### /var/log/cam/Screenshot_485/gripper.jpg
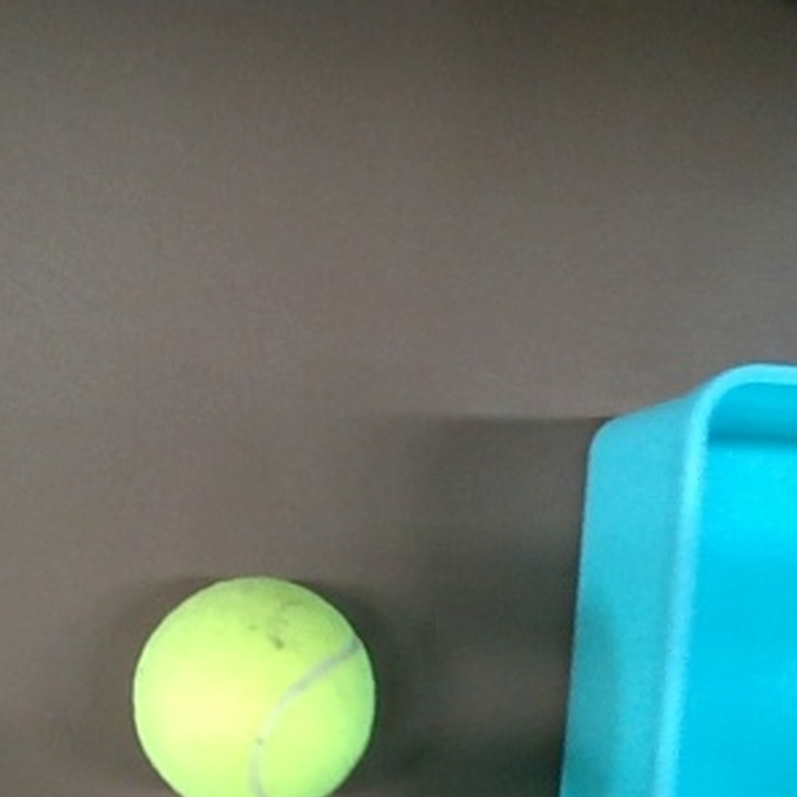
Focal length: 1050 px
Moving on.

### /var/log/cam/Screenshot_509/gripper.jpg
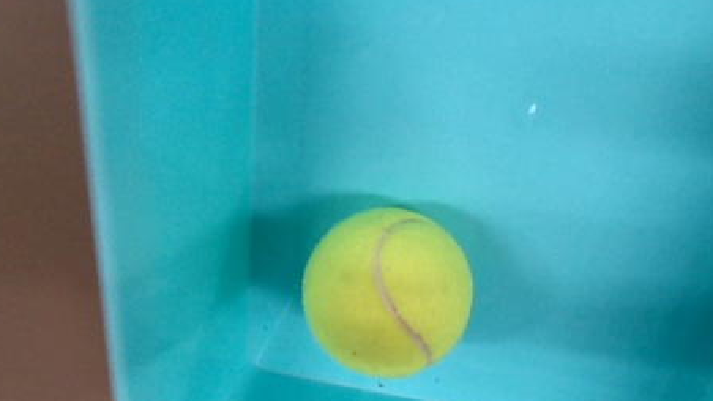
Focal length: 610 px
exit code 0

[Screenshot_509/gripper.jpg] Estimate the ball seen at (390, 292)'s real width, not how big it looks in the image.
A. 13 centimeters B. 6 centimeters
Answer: B. 6 centimeters
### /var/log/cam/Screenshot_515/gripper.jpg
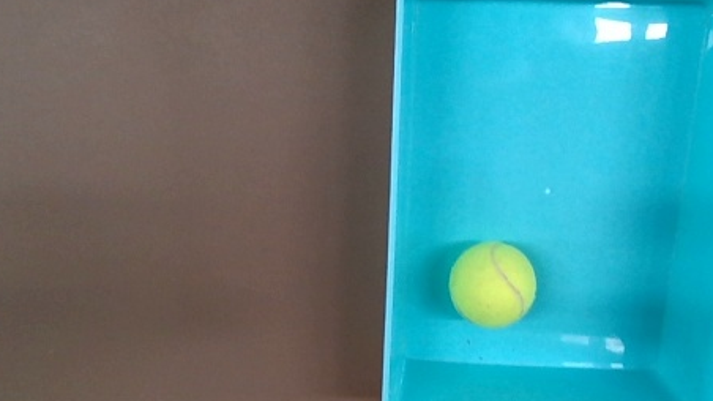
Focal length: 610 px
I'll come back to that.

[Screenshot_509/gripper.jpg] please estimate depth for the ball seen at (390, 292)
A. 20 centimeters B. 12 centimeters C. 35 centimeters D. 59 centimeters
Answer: A. 20 centimeters
